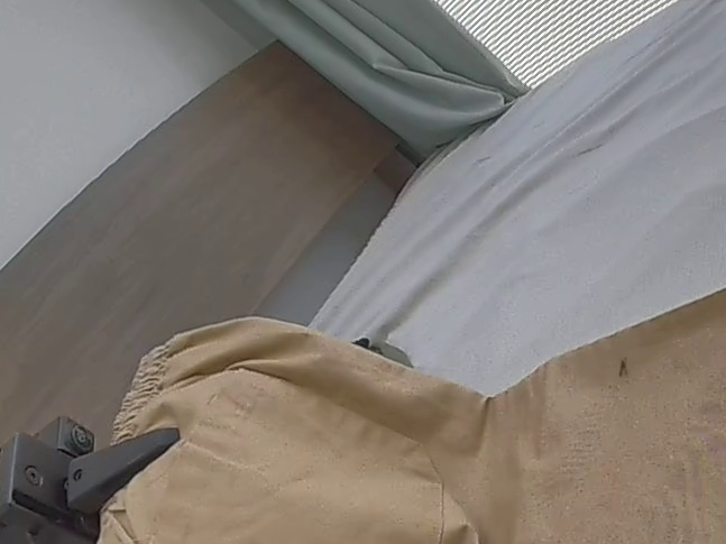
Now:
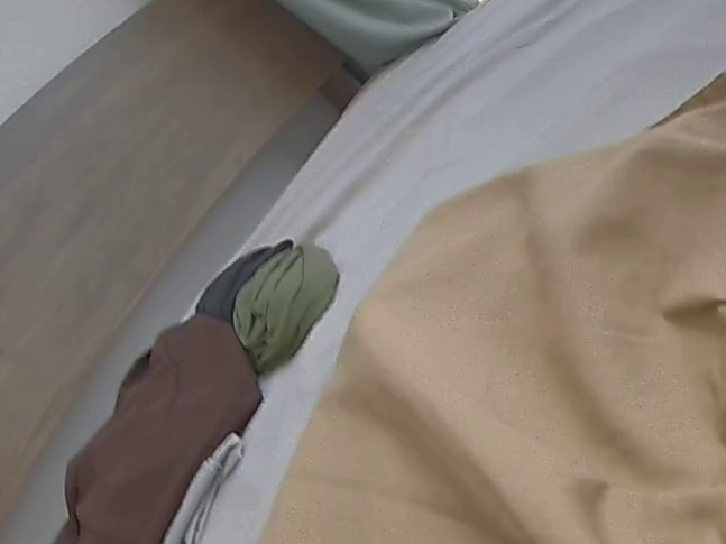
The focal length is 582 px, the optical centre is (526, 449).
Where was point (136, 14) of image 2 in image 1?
[199, 95]
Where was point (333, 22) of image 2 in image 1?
[389, 107]
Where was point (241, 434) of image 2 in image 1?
hidden
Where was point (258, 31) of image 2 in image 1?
[316, 115]
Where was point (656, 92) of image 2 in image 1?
out of view
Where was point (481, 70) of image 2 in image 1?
[545, 173]
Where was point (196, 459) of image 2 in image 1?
out of view
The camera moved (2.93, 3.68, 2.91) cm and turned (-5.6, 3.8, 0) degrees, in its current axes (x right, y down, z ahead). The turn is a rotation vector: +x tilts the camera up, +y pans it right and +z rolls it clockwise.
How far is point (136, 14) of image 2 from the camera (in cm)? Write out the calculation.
Same point in image 1: (199, 95)
Lens distortion: too large to triangulate
Depth by eye ~ 84.8 cm
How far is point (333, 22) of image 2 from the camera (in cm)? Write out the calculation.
Same point in image 1: (389, 107)
Lens distortion: too large to triangulate
Depth by eye ~ 102.7 cm
